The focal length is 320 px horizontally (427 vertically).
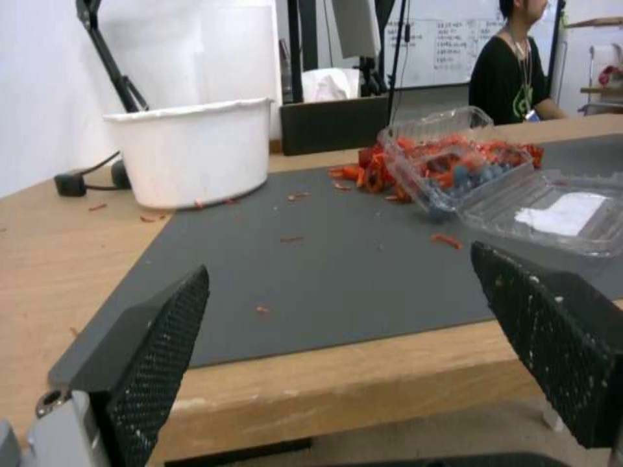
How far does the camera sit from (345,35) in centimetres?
145.8

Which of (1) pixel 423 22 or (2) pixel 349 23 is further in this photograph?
(1) pixel 423 22

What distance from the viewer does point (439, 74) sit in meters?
2.508

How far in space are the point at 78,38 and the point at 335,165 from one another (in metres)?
0.581

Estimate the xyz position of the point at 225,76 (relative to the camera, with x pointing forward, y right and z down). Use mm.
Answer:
(683, -185, -262)

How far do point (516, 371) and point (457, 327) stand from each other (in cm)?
3.2

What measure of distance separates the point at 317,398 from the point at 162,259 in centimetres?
19.8

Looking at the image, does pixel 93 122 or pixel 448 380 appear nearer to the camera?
pixel 448 380

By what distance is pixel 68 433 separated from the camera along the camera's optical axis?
0.200ft

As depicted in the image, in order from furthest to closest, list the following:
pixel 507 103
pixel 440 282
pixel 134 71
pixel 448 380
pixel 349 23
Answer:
pixel 507 103, pixel 349 23, pixel 134 71, pixel 440 282, pixel 448 380

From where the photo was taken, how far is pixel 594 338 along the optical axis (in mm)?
69

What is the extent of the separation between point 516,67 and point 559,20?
1420 mm

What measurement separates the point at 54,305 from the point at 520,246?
0.357 meters

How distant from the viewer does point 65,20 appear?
2.094 ft

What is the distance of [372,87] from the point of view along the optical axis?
1.979m

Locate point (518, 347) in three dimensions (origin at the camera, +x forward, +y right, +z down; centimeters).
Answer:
(9.4, 6.3, 2.5)

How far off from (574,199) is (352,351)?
0.301m

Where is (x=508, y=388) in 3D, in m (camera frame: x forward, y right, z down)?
(0.159, 0.101, 0.058)

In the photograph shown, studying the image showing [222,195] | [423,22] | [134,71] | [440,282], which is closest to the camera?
[440,282]

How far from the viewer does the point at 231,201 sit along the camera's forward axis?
402 mm

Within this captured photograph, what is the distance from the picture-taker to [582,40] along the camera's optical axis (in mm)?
2570

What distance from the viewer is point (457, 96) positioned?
8.895 ft
